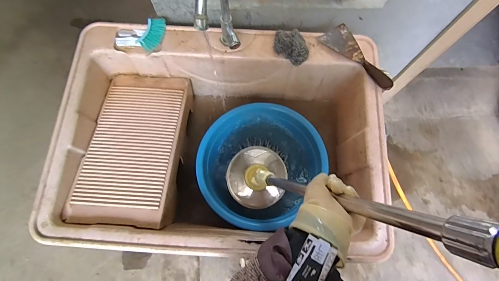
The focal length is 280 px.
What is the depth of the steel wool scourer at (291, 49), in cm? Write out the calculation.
Edges: (295, 28), (295, 66)
True span across the view ≈ 9.4 cm
Span in the image = 66 − 28 = 38 px
Depth = focal length × true span / span in the image = 280 × 9.4 / 38 = 69.3 cm
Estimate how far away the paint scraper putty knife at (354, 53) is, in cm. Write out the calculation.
Edges: (323, 34), (393, 86)
True span across the view ≈ 22.0 cm
Span in the image = √((393 − 323)² + (86 − 34)²) = 87 px
Depth = focal length × true span / span in the image = 280 × 22.0 / 87 = 70.8 cm
